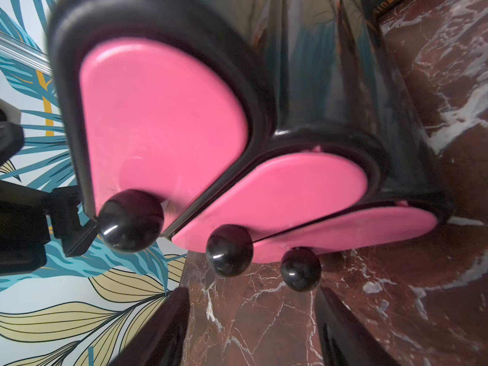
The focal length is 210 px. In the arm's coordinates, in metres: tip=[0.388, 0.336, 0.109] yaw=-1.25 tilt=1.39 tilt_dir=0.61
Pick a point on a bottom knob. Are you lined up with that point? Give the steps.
Bottom knob: pixel (300, 269)
Going straight down, the gripper lands at: (375, 325)
Offset right in the picture ~ -0.017 m
Offset up in the picture ~ 0.030 m
Picture right, in the arm's axes = (cos(yaw), sin(yaw)) = (cos(-1.25), sin(-1.25)) = (0.315, -0.949)
Picture up, in the arm's axes = (-sin(yaw), cos(yaw)) = (0.949, 0.315)
Move = offset right * picture right + offset up * picture up = -0.017 * (0.315, -0.949) + 0.030 * (0.949, 0.315) = (0.023, 0.026) m
Goal = tip + move = (0.388, 0.336) + (0.023, 0.026) = (0.411, 0.362) m
Length of the move = sqrt(0.023**2 + 0.026**2) = 0.035 m
Lined up (within 0.02 m)? 0.035 >= 0.02, so no
